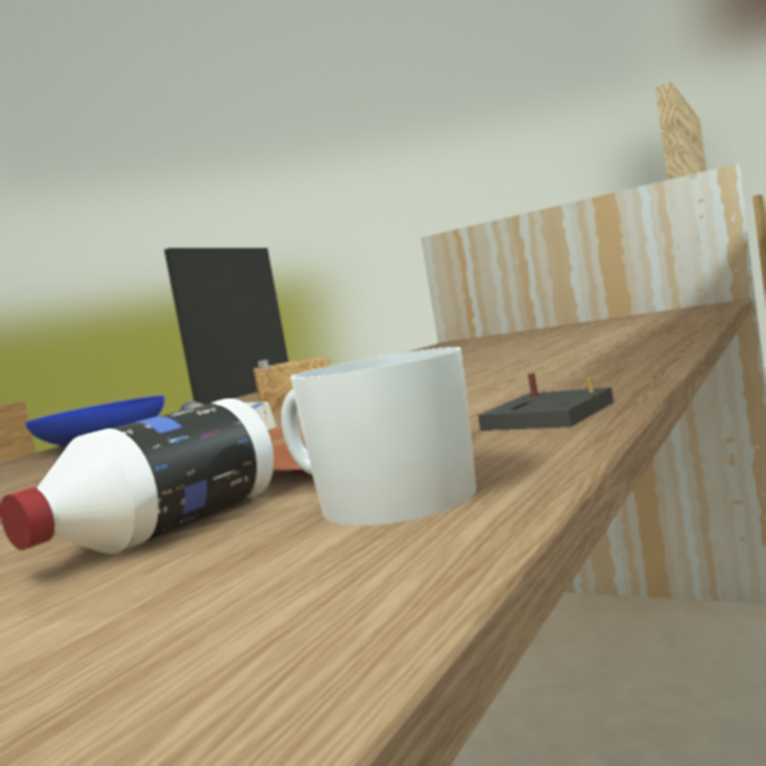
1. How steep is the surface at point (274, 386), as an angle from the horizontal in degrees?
90
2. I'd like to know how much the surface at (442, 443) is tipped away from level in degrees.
87
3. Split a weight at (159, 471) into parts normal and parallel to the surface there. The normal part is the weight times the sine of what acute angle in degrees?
14
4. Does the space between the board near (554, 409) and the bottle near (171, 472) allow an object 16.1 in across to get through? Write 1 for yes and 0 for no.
0
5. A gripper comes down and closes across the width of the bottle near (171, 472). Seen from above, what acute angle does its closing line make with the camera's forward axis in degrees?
54
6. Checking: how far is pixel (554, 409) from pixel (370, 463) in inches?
9.1
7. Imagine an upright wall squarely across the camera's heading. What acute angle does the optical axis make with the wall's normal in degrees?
5
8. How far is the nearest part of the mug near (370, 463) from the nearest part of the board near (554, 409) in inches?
5.4
